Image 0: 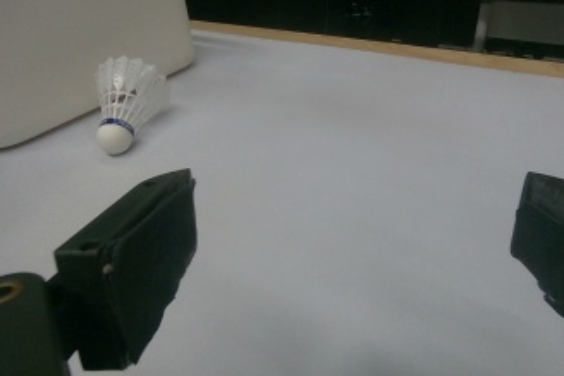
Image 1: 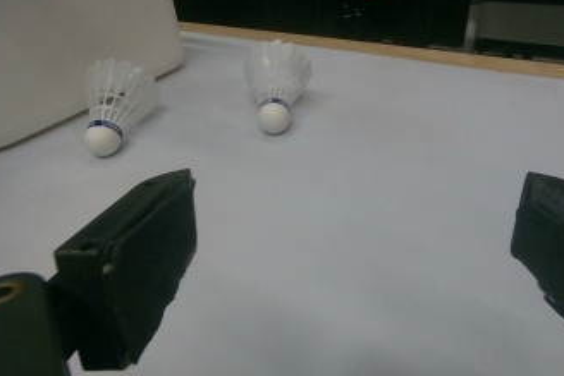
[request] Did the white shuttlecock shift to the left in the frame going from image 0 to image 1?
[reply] no
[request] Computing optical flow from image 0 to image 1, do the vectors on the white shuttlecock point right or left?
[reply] right
